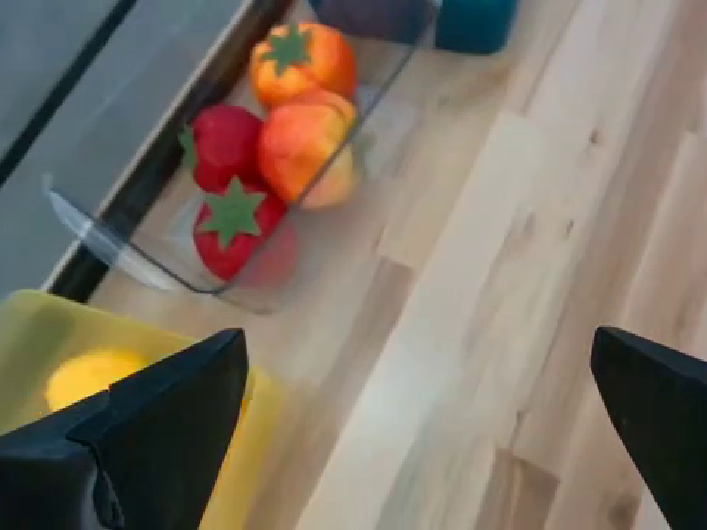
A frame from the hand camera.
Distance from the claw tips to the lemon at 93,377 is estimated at 11 inches.
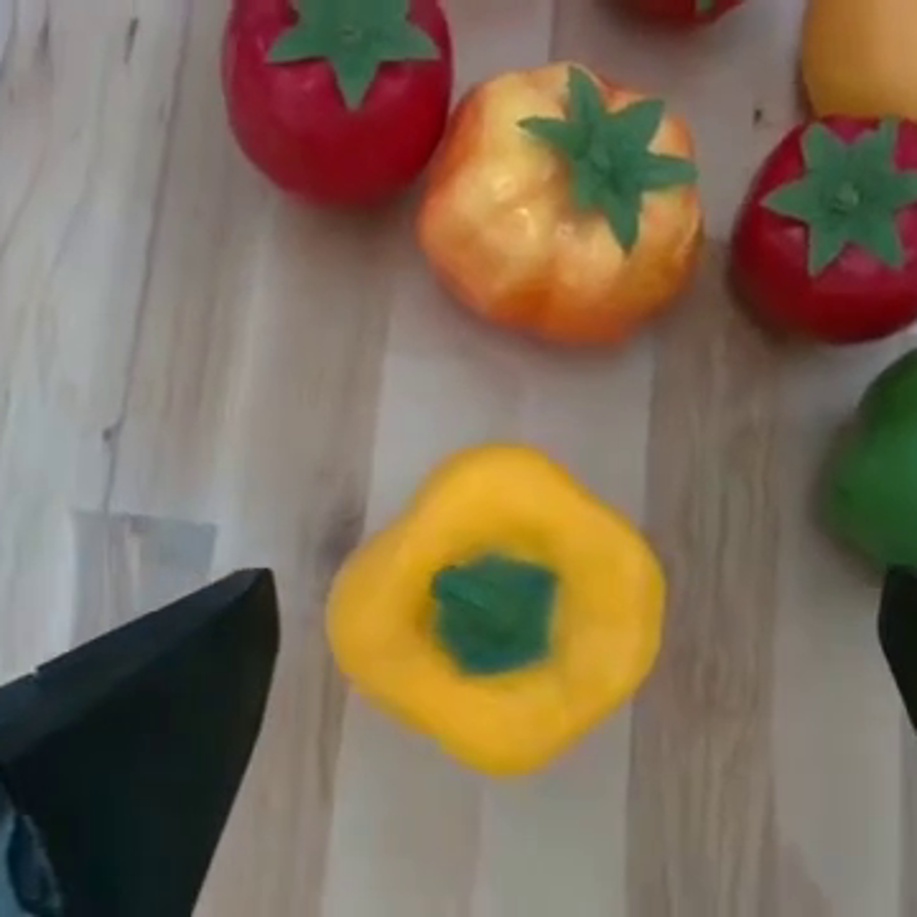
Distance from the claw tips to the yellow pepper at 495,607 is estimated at 3 inches.
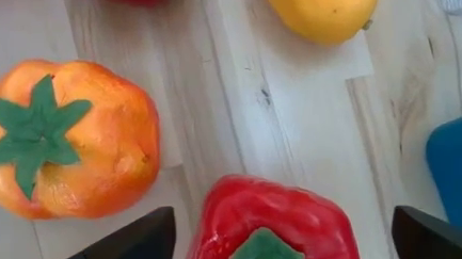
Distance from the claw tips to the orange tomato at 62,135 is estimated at 4 inches.
